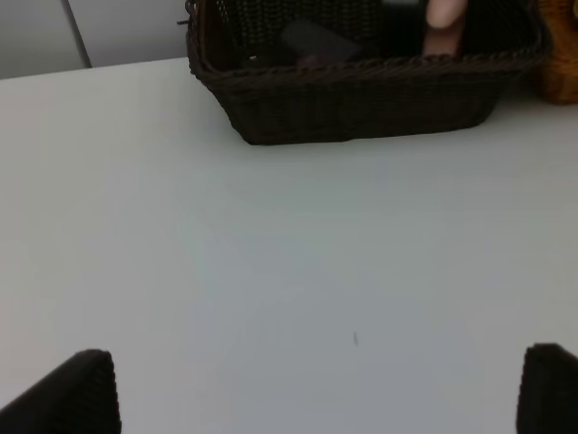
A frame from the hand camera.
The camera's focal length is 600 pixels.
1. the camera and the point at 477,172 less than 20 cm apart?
nope
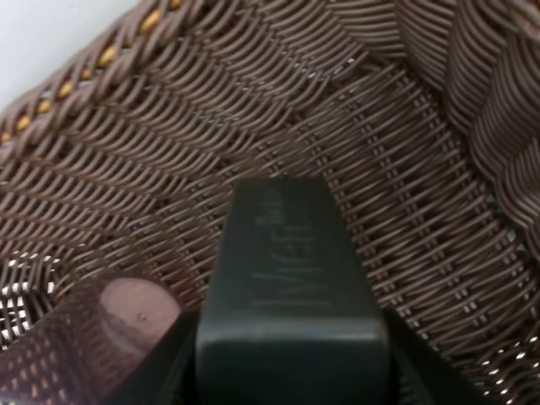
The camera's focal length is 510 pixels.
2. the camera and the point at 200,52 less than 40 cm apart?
yep
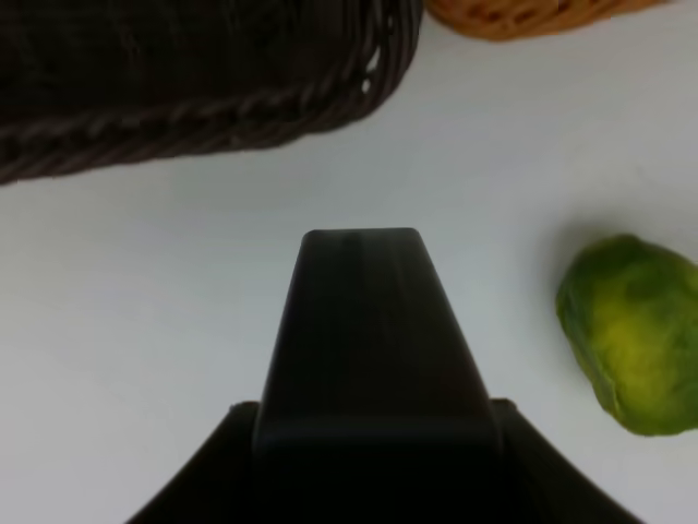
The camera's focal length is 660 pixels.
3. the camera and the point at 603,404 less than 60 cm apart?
yep
